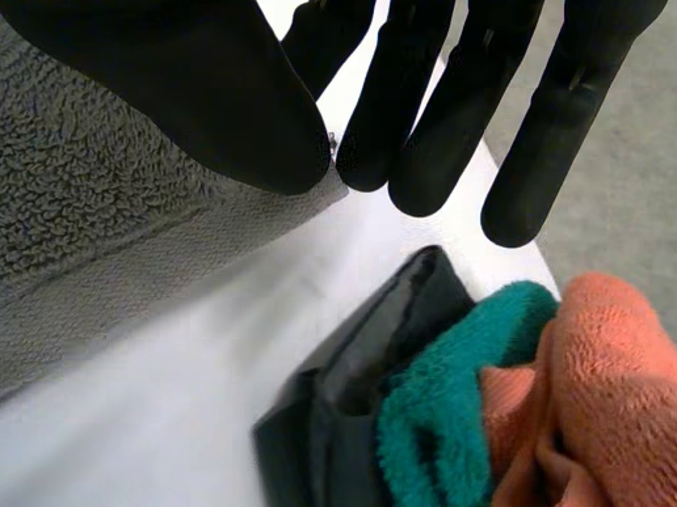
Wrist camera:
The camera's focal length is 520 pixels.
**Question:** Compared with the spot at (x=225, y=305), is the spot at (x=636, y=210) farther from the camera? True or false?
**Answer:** True

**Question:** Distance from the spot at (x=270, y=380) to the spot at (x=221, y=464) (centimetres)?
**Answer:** Approx. 4.0cm

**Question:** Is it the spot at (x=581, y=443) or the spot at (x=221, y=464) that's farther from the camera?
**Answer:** The spot at (x=221, y=464)

